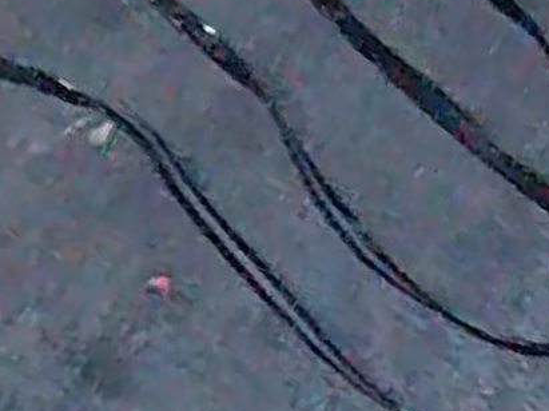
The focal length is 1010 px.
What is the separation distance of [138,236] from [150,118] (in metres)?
0.094

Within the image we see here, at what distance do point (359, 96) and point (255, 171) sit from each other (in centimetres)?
9.2

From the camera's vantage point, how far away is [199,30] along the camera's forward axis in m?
0.756

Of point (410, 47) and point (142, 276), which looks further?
point (410, 47)

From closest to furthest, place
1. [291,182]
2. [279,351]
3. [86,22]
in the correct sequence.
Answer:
[279,351], [291,182], [86,22]

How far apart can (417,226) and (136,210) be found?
0.616 ft

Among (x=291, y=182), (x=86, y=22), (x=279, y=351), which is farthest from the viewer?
(x=86, y=22)

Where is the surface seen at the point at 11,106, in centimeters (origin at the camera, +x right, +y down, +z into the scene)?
(-19.1, -7.2, 75.5)

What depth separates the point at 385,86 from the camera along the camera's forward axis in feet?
2.337

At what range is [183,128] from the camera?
2.334ft

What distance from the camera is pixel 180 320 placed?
63.8 centimetres

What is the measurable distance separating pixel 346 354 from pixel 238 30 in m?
0.273

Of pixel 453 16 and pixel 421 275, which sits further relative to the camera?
pixel 453 16

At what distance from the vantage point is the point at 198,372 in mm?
619

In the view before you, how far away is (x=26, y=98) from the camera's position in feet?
2.469

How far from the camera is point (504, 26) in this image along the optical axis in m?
0.720

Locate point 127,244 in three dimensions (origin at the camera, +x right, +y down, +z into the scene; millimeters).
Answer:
(-96, 26, 672)

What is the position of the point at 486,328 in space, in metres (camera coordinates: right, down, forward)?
(0.131, 0.076, 0.612)

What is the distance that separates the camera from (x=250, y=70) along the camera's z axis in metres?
0.734

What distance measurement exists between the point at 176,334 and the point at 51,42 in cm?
26.7

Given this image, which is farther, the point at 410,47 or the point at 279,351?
the point at 410,47

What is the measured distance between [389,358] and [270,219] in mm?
127

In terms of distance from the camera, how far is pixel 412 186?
2.200ft
